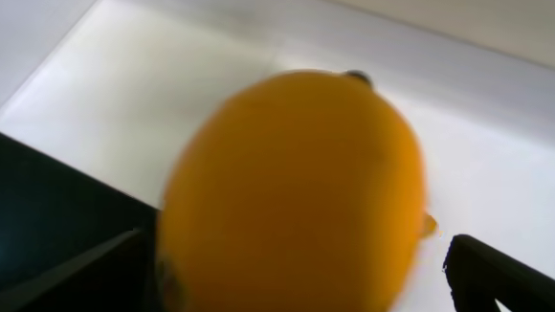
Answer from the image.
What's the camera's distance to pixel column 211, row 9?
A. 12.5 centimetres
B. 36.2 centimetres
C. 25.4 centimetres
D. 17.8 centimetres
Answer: C
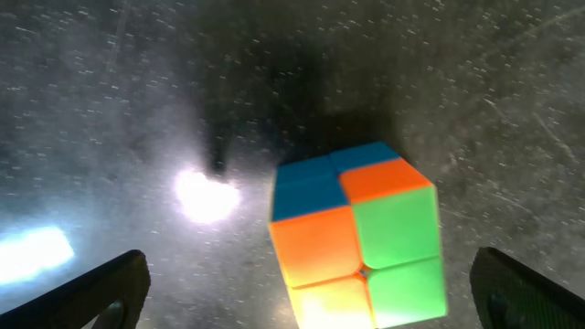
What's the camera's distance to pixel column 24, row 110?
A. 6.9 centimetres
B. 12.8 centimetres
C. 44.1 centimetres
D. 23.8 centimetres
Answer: B
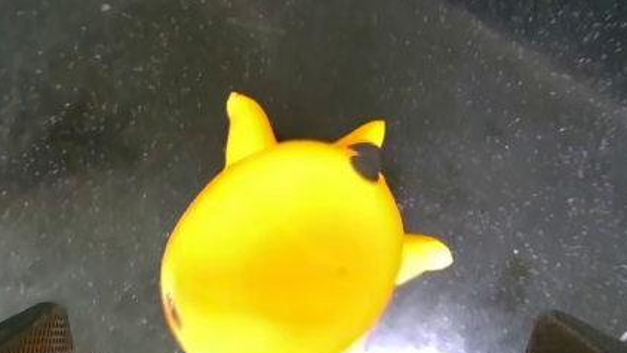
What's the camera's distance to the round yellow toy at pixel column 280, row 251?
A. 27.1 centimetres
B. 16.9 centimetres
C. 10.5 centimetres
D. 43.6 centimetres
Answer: C
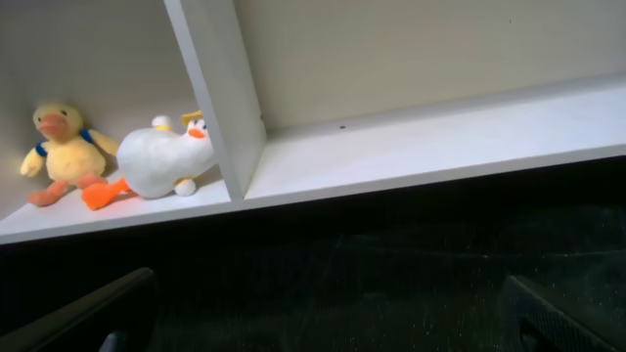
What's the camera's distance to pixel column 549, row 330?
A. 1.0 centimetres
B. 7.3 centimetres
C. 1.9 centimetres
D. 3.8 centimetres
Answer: B
